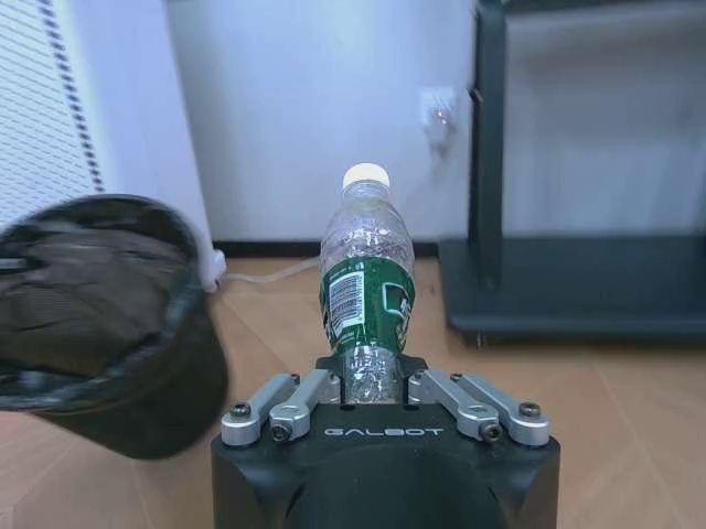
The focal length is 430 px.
> At what distance from the camera does the spot at (241,358) appear? A rough figure will do.
32 inches.
> Find the distance between the spot at (579,169) and the camera. A rough figure will do.
40 inches.
> is the camera less than 70 inches away from the spot at (295,284)
(Y/N)
Y.
> the spot at (321,82) or the spot at (638,378) nearer to camera
The spot at (638,378).
> Relative to the camera, is the spot at (72,459) farther off than the spot at (583,68)? (Y/N)
N.
> what is distance between the spot at (241,358) and the spot at (579,169)
A rough figure will do.
35 inches.
